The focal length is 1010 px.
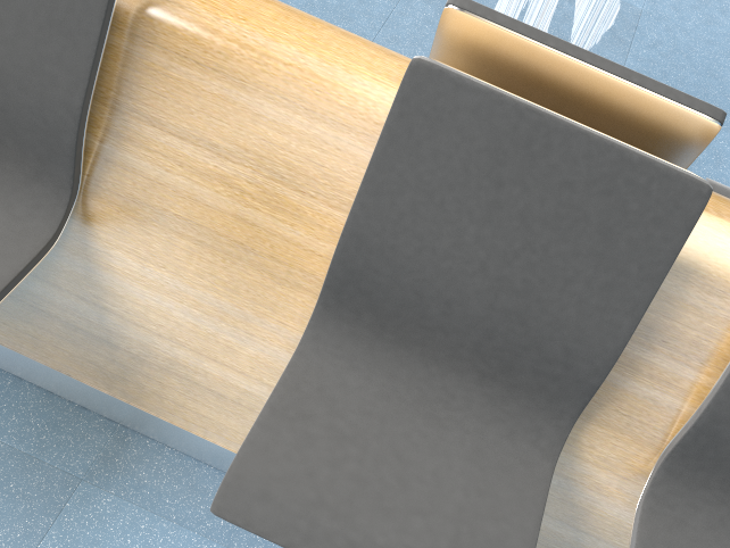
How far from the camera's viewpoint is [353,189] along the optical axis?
1686 mm

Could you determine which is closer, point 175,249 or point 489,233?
point 489,233

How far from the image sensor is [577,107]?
173 cm

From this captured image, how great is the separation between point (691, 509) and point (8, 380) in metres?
1.32

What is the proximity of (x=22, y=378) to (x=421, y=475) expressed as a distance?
2.88ft

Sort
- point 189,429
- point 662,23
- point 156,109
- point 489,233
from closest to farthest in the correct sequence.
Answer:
point 489,233, point 156,109, point 189,429, point 662,23

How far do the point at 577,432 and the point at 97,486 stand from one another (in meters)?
0.90

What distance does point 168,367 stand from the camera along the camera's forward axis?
193cm

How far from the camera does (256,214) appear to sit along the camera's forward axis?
1.75 meters

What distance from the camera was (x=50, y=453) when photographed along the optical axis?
193cm

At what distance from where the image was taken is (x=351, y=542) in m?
1.52

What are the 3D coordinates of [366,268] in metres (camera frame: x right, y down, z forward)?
(0.00, -0.01, 1.67)

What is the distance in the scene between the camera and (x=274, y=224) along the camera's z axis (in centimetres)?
175

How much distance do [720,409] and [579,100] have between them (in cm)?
56

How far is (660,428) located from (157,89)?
103cm

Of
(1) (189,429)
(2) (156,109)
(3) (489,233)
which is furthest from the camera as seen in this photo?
(1) (189,429)

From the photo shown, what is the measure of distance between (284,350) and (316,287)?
0.15m

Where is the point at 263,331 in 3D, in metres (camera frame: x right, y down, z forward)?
(-0.19, 0.11, 1.84)

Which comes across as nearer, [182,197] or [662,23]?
[182,197]

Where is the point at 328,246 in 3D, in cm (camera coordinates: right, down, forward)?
(-6, -5, 174)

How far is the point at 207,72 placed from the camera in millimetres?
1665

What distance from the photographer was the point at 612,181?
1511 mm

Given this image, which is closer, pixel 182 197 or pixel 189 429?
pixel 182 197
